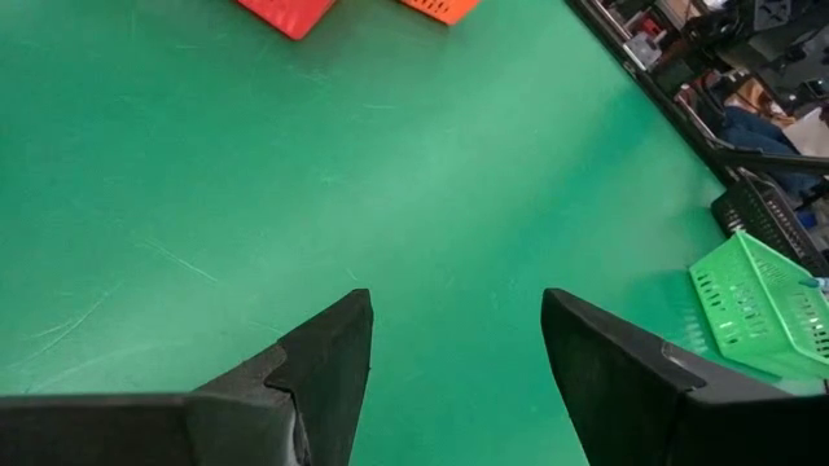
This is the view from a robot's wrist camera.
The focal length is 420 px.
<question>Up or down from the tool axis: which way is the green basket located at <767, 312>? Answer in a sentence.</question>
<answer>In the end effector's frame, the vertical direction toward the green basket located at <767, 312> is down.</answer>
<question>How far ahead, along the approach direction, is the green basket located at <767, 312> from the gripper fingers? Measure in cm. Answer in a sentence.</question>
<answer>The along-axis distance from the fingertips to the green basket located at <767, 312> works out to 19.6 centimeters.</answer>
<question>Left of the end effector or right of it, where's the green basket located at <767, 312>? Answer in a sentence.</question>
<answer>Relative to the end effector, the green basket located at <767, 312> falls on the right.</answer>
